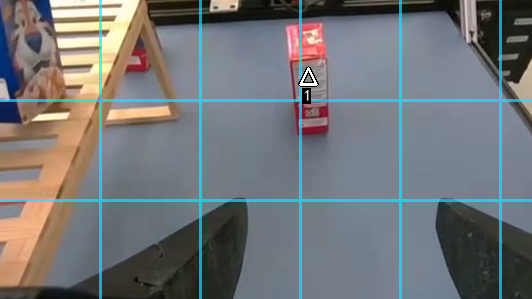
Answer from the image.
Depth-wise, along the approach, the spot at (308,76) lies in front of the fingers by 12.0 inches.
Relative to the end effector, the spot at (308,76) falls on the left.
